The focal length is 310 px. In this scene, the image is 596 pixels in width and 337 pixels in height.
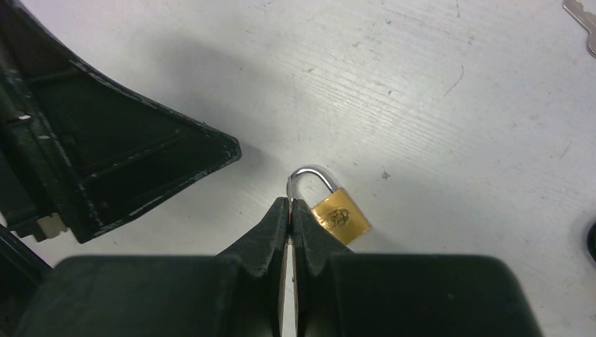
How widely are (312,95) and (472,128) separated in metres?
0.100

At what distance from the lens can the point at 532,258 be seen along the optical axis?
170 mm

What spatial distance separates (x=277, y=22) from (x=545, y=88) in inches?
6.62

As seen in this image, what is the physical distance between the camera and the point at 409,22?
0.187 meters

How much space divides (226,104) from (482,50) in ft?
0.554

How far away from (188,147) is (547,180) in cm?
19.5

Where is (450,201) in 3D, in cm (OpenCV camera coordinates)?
(9.3, 2.0, 18.2)

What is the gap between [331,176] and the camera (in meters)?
0.204

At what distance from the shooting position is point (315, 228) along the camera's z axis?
0.337 ft

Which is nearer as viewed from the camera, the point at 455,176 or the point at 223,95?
the point at 455,176

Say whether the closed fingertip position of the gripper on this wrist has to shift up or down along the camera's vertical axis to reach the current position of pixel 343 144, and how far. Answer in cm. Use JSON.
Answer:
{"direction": "up", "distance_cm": 3.3}

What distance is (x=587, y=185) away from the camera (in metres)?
0.162

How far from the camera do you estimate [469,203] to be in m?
0.179

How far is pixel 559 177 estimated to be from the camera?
0.166m

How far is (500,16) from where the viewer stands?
0.565 ft

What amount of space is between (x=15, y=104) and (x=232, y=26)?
0.155 metres

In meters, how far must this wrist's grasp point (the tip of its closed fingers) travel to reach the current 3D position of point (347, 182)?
0.064

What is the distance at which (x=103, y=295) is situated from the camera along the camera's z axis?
0.031 metres

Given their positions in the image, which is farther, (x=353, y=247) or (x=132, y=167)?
(x=353, y=247)

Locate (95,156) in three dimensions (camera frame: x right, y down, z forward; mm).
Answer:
(-83, -5, 125)

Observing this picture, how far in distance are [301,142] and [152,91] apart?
0.133 m

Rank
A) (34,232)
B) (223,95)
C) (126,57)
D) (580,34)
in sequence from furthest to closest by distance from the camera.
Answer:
(126,57), (223,95), (580,34), (34,232)

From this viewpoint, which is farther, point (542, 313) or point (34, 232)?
point (542, 313)

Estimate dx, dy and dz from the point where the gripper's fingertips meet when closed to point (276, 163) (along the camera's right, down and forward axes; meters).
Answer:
(-0.011, -0.022, 0.066)

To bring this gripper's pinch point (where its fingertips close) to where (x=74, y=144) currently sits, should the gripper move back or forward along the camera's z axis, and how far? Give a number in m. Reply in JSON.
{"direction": "back", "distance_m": 0.029}

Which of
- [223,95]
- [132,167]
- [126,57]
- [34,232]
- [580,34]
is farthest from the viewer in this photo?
[126,57]

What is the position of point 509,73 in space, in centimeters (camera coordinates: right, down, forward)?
(12.1, -5.4, 17.1)
